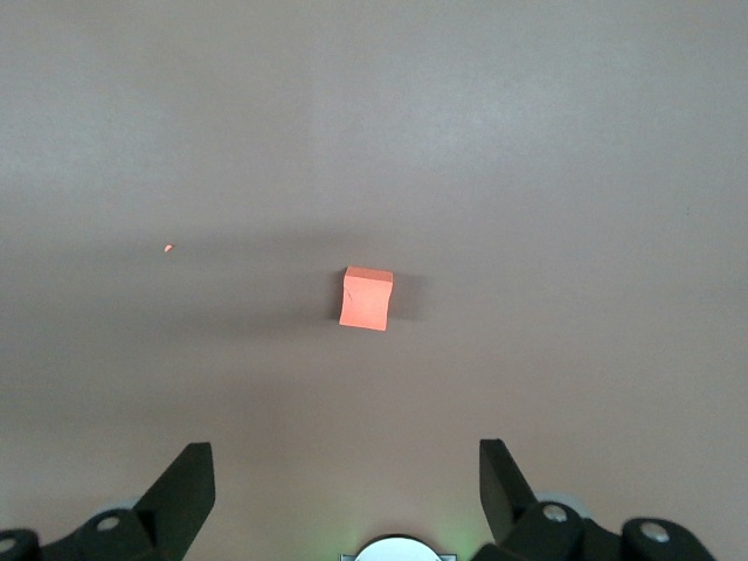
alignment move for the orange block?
3 mm right and 10 mm up

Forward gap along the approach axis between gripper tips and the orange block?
about 383 mm

